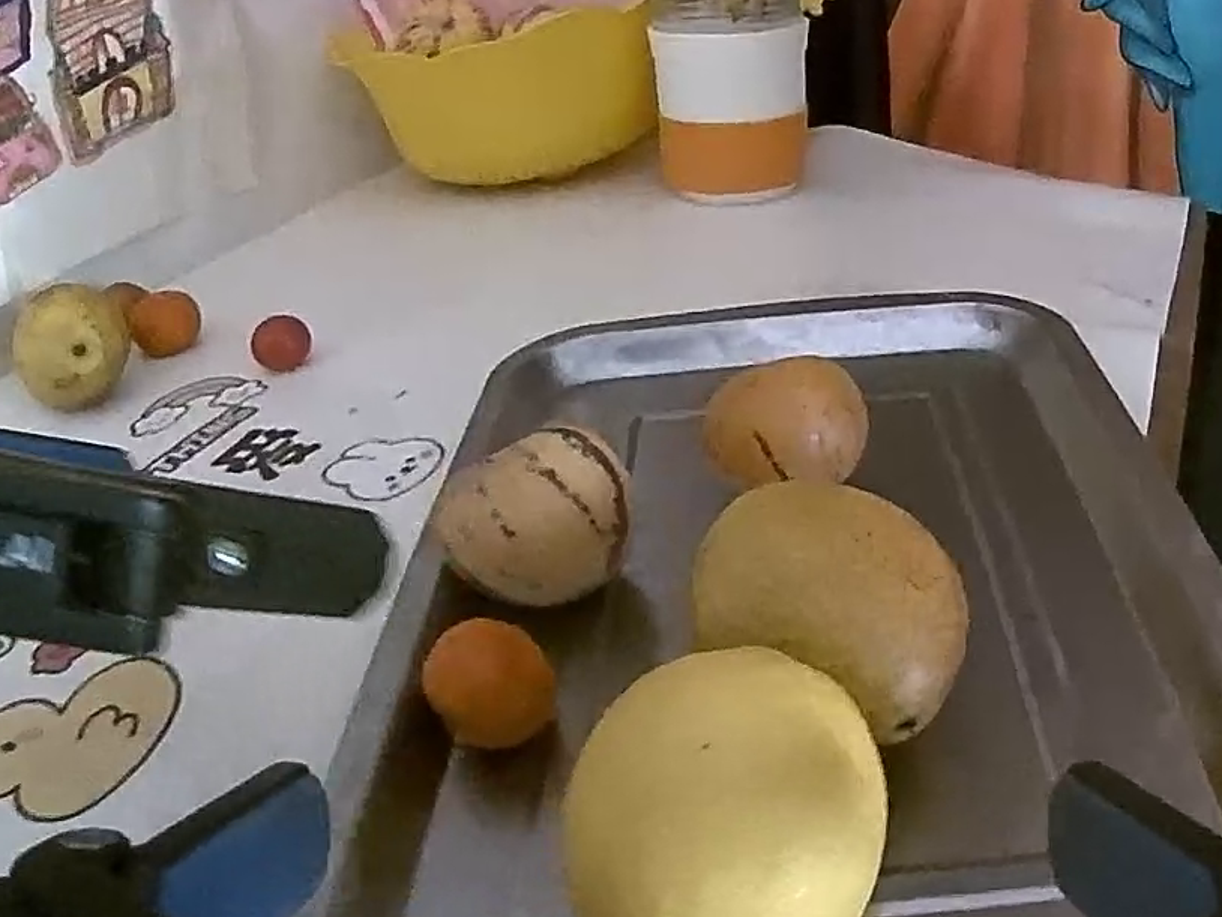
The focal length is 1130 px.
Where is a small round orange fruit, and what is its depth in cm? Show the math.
Location: (490, 682)
Endpoints: (421, 685), (556, 685)
Span in pixels = 556 - 421 = 135 px
Real span ~ 3.0 cm
Distance = focal length * real span / span in pixels = 1130 * 3.0 / 135 = 25.1 cm
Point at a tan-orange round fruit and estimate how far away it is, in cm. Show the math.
Location: (785, 419)
Endpoints: (703, 430), (868, 417)
Span in pixels = sqrt((868 - 703)**2 + (430 - 417)**2) = 166 px
Real span ~ 4.6 cm
Distance = focal length * real span / span in pixels = 1130 * 4.6 / 166 = 31.3 cm
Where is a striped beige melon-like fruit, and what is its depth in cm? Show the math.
Location: (535, 514)
Endpoints: (452, 568), (627, 481)
Span in pixels = sqrt((627 - 452)**2 + (568 - 481)**2) = 195 px
Real span ~ 4.9 cm
Distance = focal length * real span / span in pixels = 1130 * 4.9 / 195 = 28.4 cm
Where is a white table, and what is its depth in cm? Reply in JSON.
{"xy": [978, 236], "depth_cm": 52.0}
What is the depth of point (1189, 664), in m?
0.241
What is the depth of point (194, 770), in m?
0.252
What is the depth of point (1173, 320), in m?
0.438
